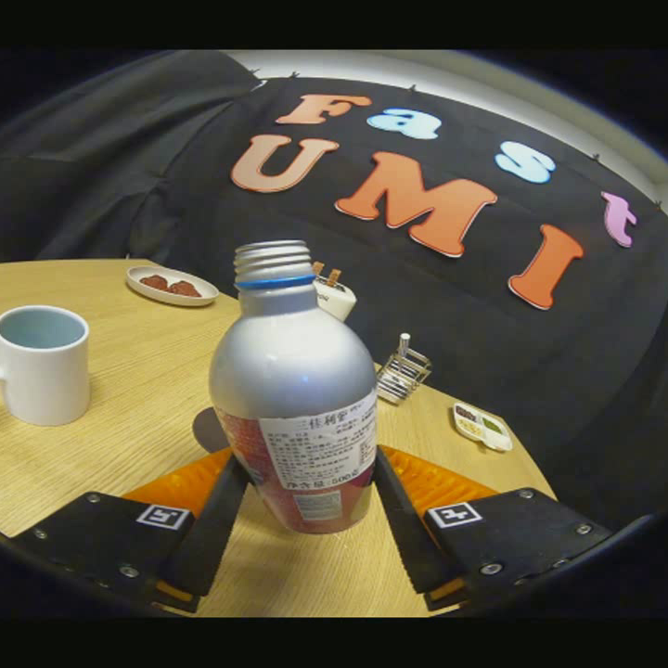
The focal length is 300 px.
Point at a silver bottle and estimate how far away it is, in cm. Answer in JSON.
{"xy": [290, 363], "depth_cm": 9.5}
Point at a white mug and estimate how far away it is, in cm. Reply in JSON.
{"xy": [59, 388], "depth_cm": 18.8}
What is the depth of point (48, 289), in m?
0.40
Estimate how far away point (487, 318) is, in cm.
68.6
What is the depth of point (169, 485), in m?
0.10
